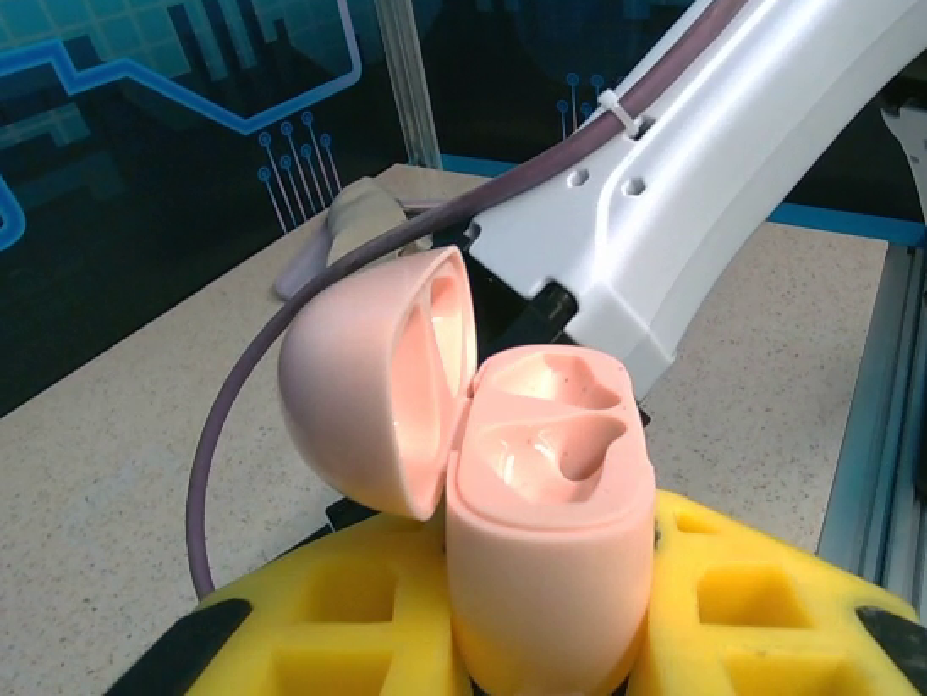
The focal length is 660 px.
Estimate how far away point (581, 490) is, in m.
0.066
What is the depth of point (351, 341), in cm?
6.1
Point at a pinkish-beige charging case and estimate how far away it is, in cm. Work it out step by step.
Position in the image: (532, 442)
Opposite edges: (359, 275), (638, 641)
Size in the image = sqrt((638 - 359)^2 + (641 - 275)^2) = 460 px
True size ≈ 4.6 cm
Distance from the camera = focal length * true size / size in the image = 660 * 4.6 / 460 = 6.6 cm
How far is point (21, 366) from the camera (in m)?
0.631
